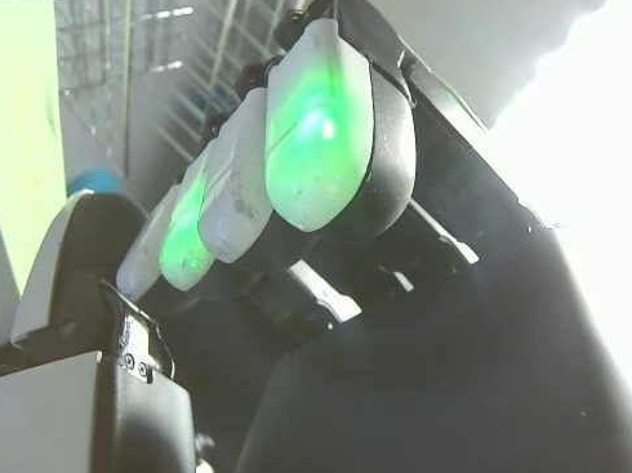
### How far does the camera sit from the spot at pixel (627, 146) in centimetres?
Approx. 36.9 centimeters

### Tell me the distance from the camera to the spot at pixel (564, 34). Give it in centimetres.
Approx. 34.0 centimeters

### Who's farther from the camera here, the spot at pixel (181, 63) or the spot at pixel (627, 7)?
The spot at pixel (181, 63)

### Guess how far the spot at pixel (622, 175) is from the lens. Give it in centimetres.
Approx. 39.0 centimeters

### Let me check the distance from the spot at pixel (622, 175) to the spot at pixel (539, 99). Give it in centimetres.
Approx. 12.0 centimeters

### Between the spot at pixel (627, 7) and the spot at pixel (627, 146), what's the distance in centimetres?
Approx. 13.0 centimeters

